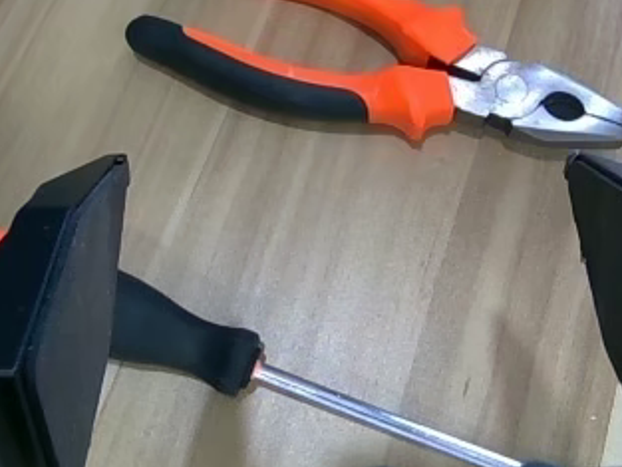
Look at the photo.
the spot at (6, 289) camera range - 3.6 inches
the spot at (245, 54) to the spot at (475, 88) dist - 3.0 inches
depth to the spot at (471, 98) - 9.9 inches
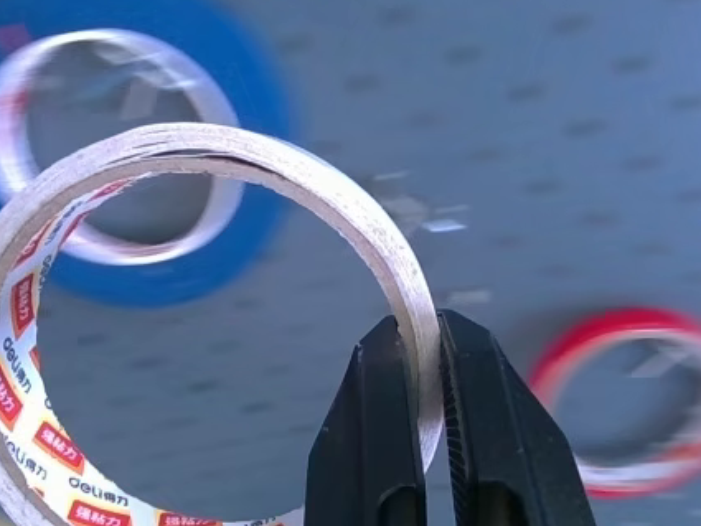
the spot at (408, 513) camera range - 3.1 inches
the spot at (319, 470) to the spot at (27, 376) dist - 3.4 inches
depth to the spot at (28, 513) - 5.2 inches
